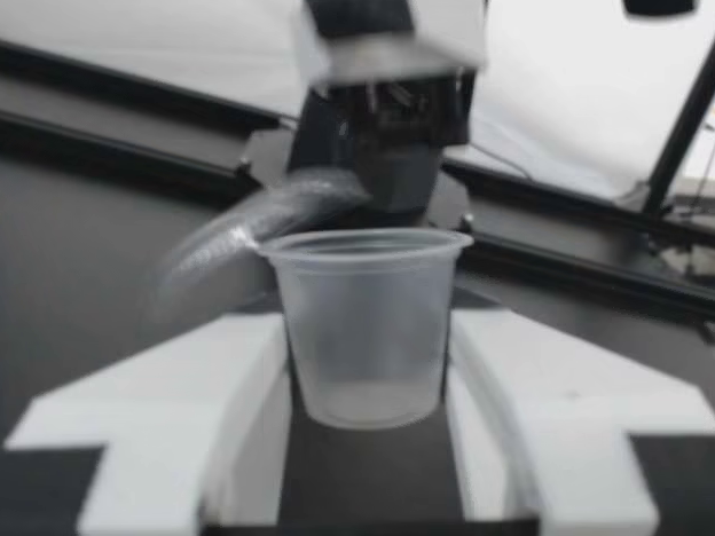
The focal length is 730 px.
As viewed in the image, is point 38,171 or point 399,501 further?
point 38,171

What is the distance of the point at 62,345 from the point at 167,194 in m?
0.201

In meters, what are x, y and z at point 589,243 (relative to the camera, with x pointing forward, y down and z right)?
(0.685, -0.023, 0.219)

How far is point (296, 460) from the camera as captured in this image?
361 millimetres

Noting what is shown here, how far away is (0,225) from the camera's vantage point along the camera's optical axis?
1.550 ft

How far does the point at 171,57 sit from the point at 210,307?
50.4 centimetres

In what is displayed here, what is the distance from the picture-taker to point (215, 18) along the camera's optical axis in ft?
2.809

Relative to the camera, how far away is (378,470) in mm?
368

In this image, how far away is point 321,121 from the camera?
55.6 centimetres

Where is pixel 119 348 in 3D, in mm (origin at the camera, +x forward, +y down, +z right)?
(398, 44, -128)

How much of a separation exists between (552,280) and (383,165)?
17.3 cm

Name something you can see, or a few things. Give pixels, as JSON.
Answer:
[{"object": "lid", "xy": [246, 234]}]

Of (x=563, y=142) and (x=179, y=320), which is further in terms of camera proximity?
(x=563, y=142)

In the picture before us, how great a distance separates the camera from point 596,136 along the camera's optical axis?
2.812 feet

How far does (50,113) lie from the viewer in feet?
2.089

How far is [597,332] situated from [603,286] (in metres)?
0.076

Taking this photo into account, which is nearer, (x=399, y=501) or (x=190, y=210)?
(x=399, y=501)

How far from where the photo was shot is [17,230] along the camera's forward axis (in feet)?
1.548
